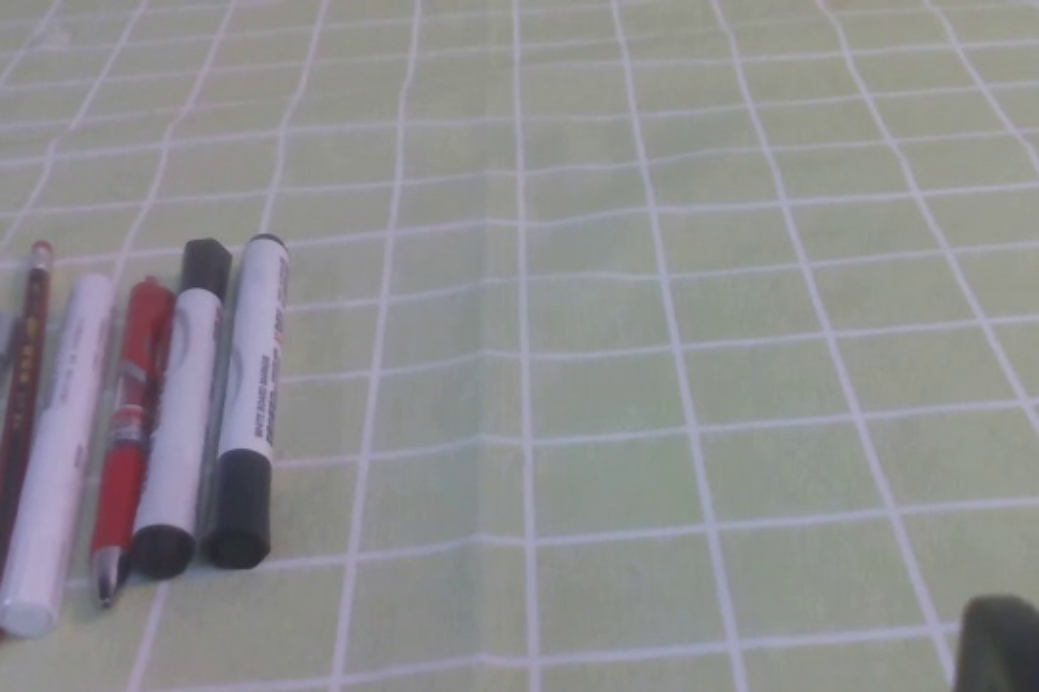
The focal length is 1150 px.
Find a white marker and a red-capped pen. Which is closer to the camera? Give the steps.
White marker: pixel (163, 545), depth ≈ 29.7 cm
Red-capped pen: pixel (150, 305), depth ≈ 37.7 cm
Compare the depths: 29.7 < 37.7
Answer: white marker
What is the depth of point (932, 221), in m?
0.407
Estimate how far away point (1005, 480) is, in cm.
31.1
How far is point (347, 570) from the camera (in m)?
0.301
